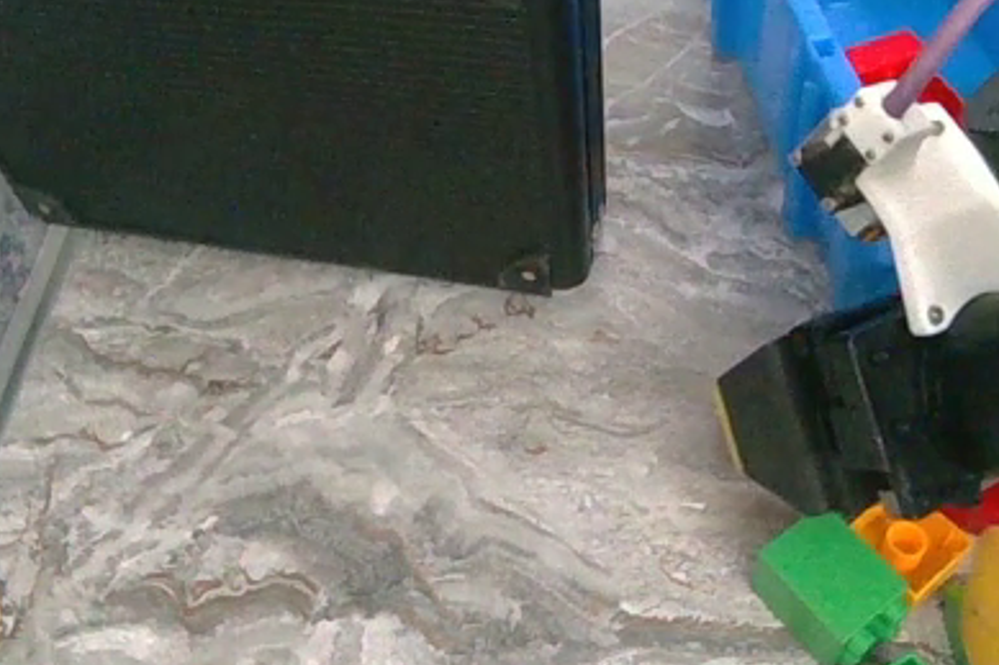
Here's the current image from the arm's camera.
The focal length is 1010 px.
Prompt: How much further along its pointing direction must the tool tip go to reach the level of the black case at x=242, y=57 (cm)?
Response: Something like 30.8 cm.

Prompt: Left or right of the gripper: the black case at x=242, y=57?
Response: The answer is left.

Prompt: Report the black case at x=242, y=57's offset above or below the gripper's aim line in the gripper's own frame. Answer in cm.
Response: It's 4.2 cm down.

